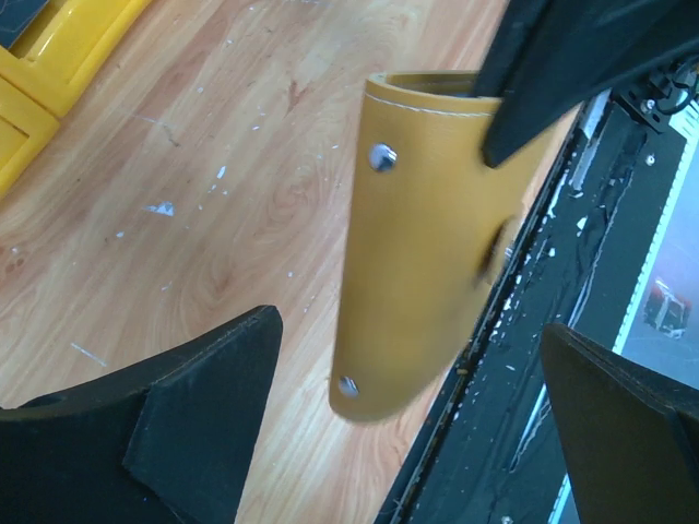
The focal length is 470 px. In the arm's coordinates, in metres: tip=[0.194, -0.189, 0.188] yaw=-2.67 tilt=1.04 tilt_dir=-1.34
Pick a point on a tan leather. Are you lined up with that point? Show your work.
Tan leather: at (435, 207)
Spot straight below the gripper: (401, 325)
Gap right in the image: about -0.007 m, ignoring height (the point only appears right of the landing spot because of the viewpoint)
Gap up in the image: about 0.028 m
Image right, in the arm's axes = (cos(yaw), sin(yaw)) = (cos(-2.67), sin(-2.67)) = (-0.891, -0.454)
Image up, in the arm's axes = (-sin(yaw), cos(yaw)) = (0.454, -0.891)
Move = gap right * image right + gap up * image up = -0.007 * (-0.891, -0.454) + 0.028 * (0.454, -0.891) = (0.019, -0.022) m
Goal = tip + move = (0.194, -0.189) + (0.019, -0.022) = (0.213, -0.211) m
Length of the move = sqrt(0.019^2 + (-0.022)^2) = 0.029 m
Lined up (within 0.02 m)? 0.029 >= 0.02, so no
